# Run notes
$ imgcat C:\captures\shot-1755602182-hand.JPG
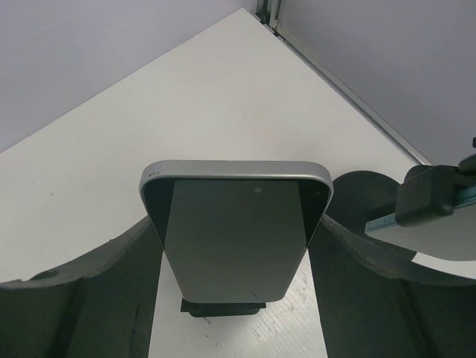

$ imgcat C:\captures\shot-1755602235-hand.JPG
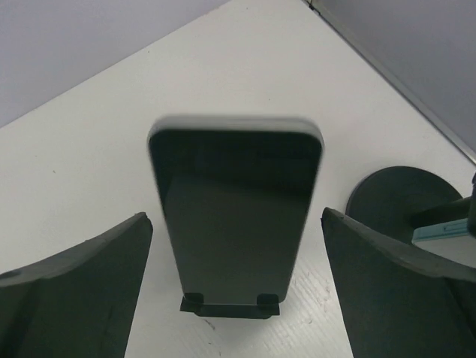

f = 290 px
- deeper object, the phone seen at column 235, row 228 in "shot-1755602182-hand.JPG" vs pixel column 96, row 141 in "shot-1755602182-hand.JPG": Pixel column 96, row 141 in "shot-1755602182-hand.JPG"
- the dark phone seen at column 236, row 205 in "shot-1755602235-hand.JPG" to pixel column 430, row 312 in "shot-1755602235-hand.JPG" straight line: 8.1 cm
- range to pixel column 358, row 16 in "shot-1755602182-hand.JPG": 35.3 cm
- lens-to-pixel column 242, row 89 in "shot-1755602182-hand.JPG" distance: 37.3 cm
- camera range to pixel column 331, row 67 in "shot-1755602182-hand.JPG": 43.8 cm
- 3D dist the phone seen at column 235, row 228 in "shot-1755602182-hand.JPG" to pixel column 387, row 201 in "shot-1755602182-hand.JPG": 25.1 cm
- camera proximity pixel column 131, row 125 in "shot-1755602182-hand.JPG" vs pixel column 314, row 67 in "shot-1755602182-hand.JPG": Pixel column 131, row 125 in "shot-1755602182-hand.JPG"
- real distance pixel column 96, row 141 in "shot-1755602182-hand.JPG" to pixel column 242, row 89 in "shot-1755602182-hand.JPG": 18.7 cm
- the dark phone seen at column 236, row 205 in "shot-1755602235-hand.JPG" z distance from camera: 13.0 cm
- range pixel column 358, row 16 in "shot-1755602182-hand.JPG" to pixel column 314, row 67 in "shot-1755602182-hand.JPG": 10.3 cm
